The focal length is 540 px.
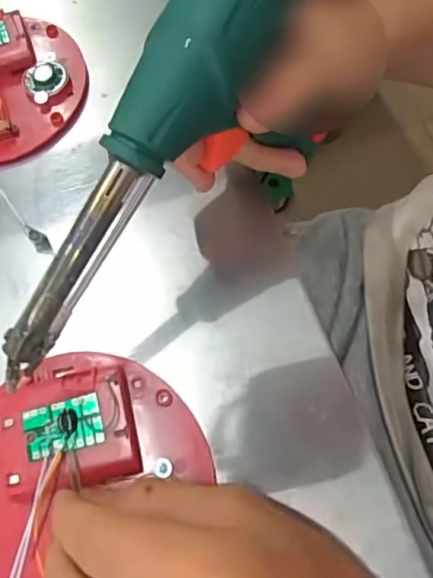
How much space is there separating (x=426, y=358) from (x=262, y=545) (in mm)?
204

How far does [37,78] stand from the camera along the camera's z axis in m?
0.325

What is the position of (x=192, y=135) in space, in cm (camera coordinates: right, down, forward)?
(-0.9, -5.7, 19.5)

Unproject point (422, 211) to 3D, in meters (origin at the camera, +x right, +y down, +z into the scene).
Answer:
(0.155, -0.063, 0.444)

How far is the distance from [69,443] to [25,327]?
0.075 metres

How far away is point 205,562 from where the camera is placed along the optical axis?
18.7cm

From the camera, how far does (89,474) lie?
0.259 meters

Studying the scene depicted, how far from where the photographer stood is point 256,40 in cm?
18.5

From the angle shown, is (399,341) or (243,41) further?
(399,341)

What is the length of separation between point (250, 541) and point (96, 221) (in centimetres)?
11.9

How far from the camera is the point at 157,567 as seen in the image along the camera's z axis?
188mm

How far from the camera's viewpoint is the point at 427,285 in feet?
1.262

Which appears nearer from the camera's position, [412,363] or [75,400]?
[75,400]

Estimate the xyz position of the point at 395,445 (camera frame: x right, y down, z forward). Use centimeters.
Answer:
(10.7, 9.2, 38.9)

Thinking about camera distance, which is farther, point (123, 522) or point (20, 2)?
point (20, 2)

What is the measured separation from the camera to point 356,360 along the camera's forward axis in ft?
1.336

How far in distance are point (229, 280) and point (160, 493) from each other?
0.221 m

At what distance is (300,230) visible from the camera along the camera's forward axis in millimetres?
474

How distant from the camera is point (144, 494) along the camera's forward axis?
226mm

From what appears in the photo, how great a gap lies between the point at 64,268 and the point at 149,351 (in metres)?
0.216

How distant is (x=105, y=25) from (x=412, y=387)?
0.318 meters

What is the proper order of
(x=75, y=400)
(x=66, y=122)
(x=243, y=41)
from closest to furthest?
(x=243, y=41) < (x=75, y=400) < (x=66, y=122)

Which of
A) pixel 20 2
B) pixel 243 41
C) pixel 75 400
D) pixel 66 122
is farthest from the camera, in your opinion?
pixel 20 2
